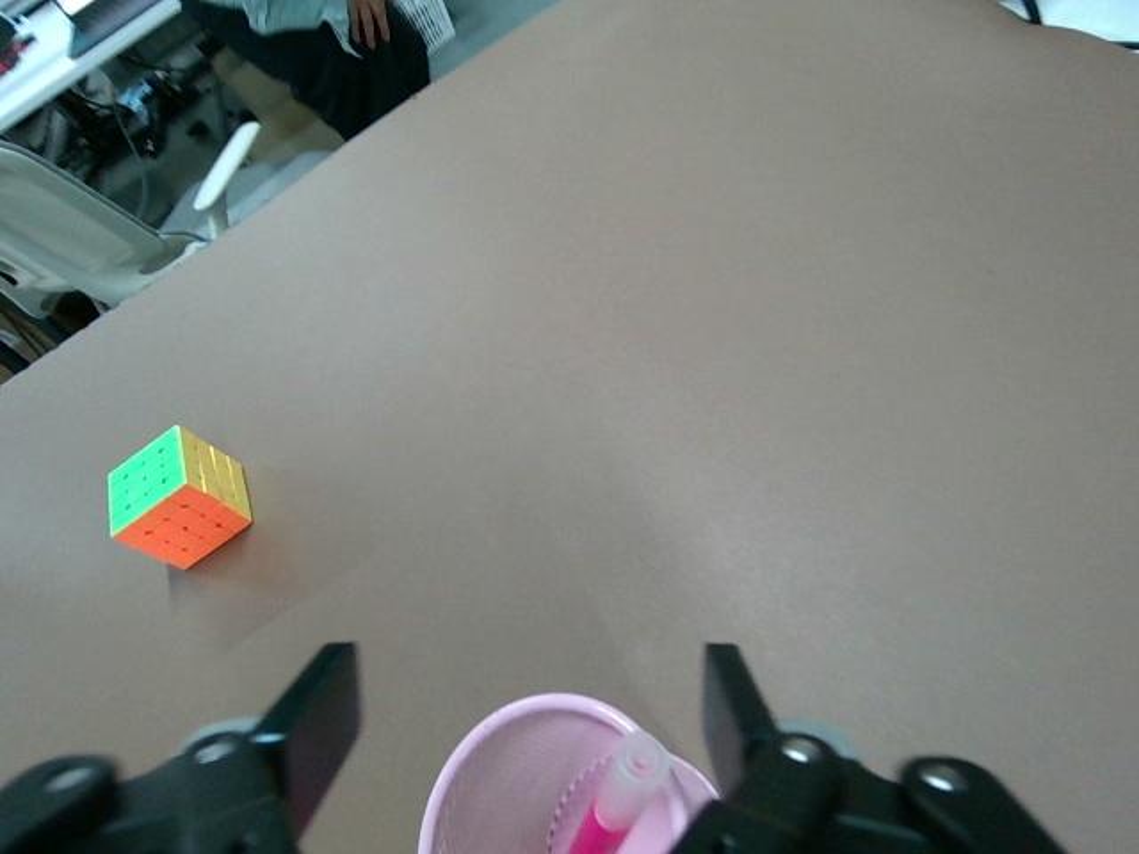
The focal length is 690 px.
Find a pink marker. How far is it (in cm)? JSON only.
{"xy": [634, 778], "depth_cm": 20.3}
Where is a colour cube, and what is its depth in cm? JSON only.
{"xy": [180, 499], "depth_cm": 43.5}
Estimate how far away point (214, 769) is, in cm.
10.4
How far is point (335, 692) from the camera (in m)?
0.139
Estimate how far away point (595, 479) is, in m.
0.387
